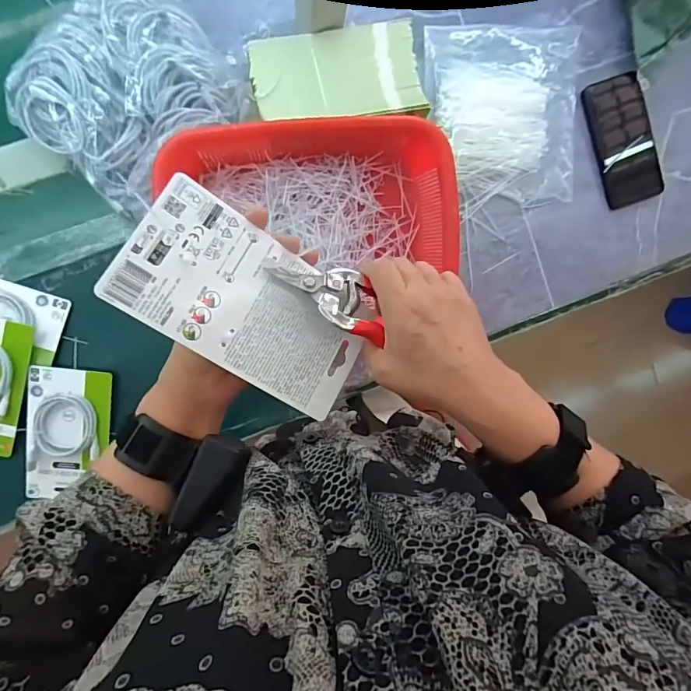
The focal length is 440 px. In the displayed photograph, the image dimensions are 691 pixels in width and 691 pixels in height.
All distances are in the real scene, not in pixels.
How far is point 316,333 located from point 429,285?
0.09 m

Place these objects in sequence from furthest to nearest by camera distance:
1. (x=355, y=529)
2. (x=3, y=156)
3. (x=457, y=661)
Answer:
1. (x=3, y=156)
2. (x=355, y=529)
3. (x=457, y=661)

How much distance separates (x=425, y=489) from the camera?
27.4 cm

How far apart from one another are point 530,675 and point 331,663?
0.245 ft

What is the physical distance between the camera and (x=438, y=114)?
0.57 meters

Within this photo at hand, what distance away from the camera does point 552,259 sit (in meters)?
0.62

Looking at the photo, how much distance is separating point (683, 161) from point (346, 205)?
49.5cm

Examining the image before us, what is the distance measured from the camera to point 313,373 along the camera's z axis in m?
0.34

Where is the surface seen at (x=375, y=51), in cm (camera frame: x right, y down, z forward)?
(3.3, -31.9, 47.8)

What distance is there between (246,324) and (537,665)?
0.25 metres

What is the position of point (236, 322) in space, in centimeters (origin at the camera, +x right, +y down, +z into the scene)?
(-7.6, -1.6, 31.0)

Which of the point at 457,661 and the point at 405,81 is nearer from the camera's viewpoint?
the point at 457,661

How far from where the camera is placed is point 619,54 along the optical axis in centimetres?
60.3

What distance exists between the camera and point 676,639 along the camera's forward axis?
0.20 metres

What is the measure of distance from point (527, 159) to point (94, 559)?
0.64 metres

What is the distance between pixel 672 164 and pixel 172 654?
80.3cm

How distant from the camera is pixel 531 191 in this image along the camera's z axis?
60.4 centimetres

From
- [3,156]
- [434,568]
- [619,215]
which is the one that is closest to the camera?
[434,568]

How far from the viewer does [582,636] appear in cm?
16.7

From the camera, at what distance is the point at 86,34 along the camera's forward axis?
1.558 feet

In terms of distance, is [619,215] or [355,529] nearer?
[355,529]

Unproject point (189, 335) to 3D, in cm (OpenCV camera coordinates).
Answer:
(-10.4, -0.6, 29.4)
